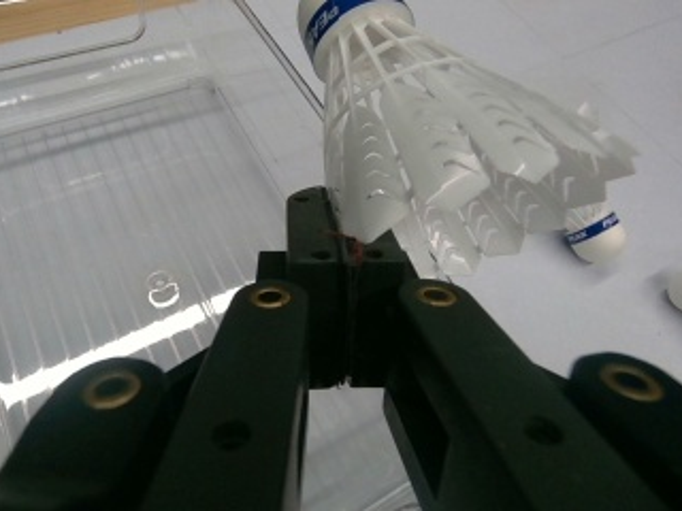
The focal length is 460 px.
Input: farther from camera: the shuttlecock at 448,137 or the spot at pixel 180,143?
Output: the spot at pixel 180,143
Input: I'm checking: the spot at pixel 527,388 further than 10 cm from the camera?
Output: No.
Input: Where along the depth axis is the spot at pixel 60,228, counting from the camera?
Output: Looks like 21.4 cm.
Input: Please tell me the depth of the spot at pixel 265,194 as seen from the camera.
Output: It's 24.6 cm away.
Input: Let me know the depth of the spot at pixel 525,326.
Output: Around 23.7 cm.
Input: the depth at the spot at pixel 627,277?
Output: Roughly 26.5 cm from the viewpoint.
